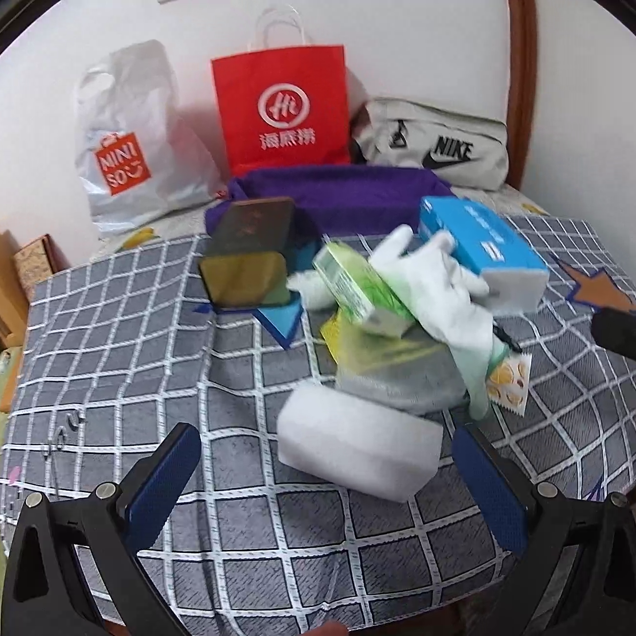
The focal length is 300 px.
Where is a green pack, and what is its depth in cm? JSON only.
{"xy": [357, 289], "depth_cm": 19.2}
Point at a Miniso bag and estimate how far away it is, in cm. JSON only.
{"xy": [132, 142], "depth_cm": 30.8}
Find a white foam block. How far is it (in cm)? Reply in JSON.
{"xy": [362, 441], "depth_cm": 13.4}
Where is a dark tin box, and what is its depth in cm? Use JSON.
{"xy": [249, 255], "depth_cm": 23.5}
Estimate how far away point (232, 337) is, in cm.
25.2
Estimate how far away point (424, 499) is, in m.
0.16
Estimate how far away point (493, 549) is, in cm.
12.7
